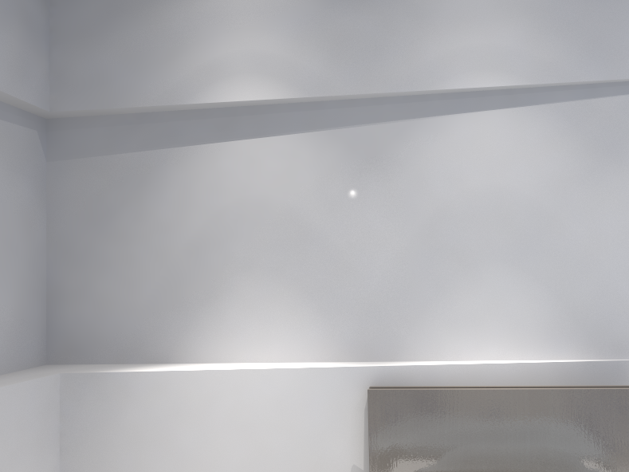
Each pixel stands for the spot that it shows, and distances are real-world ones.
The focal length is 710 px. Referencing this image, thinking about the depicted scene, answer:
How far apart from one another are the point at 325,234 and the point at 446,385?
785 millimetres

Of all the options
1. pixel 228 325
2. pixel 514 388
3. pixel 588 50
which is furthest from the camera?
pixel 228 325

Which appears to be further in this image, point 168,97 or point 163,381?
point 168,97

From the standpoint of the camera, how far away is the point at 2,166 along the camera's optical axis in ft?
9.54

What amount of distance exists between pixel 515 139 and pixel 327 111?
79 cm

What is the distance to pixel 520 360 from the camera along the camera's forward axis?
2.79m

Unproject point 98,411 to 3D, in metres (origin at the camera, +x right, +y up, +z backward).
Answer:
(-0.85, -0.69, -2.83)

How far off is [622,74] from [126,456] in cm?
247

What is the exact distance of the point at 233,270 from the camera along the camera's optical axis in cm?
304

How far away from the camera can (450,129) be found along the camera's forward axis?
2893 mm

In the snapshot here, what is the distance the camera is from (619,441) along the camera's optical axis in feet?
8.20

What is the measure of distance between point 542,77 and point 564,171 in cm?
39

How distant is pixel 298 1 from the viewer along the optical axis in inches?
117

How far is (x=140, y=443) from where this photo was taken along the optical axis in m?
2.82

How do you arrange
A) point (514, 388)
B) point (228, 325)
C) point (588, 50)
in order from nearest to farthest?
1. point (514, 388)
2. point (588, 50)
3. point (228, 325)

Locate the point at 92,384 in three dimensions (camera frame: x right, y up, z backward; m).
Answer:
(-0.88, -0.59, -2.84)

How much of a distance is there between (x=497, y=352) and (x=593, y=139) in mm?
931

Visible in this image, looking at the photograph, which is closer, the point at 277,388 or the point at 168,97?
the point at 277,388

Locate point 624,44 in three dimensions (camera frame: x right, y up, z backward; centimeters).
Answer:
(123, 76, -275)

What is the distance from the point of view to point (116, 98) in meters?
3.06

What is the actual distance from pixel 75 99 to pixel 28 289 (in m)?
0.84

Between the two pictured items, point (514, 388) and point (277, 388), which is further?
point (277, 388)

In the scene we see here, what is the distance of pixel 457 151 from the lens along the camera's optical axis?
2885 mm
